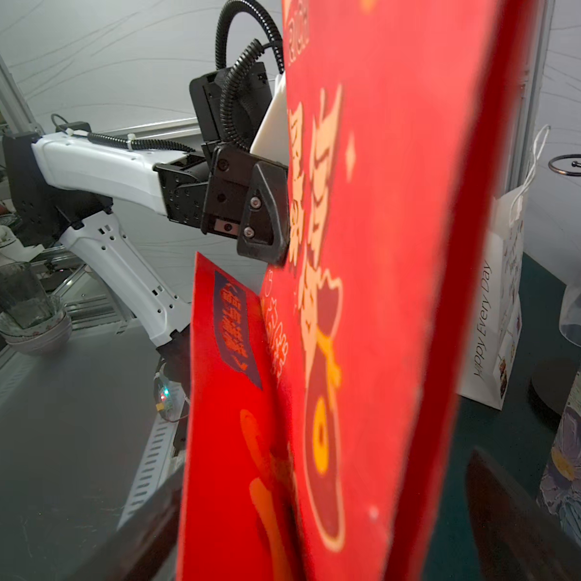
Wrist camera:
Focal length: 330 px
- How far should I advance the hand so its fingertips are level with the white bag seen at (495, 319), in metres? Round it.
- approximately 0.33 m
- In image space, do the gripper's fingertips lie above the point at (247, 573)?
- yes
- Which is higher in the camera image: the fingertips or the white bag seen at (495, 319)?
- the white bag seen at (495, 319)
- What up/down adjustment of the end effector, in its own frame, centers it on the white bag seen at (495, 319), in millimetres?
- down: 158 mm
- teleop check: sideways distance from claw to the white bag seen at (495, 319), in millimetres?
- right: 221 mm
